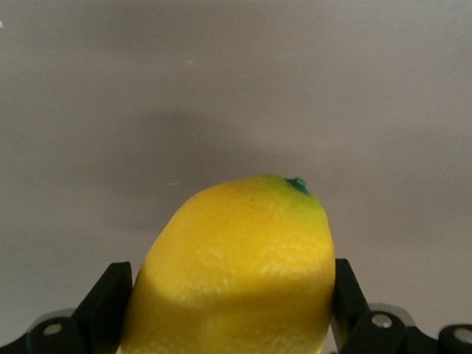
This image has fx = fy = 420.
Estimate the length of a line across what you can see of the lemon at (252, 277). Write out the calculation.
True span ≈ 6.0 cm
Endpoints: (138, 277), (333, 277)
Span in the image = 333 - 138 = 195 px
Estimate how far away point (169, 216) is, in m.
0.288
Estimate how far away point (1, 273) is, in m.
0.313
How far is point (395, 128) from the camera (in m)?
0.258
